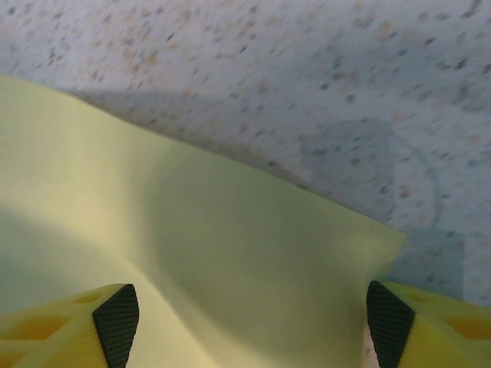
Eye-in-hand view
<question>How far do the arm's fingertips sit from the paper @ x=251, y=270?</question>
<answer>13 millimeters</answer>
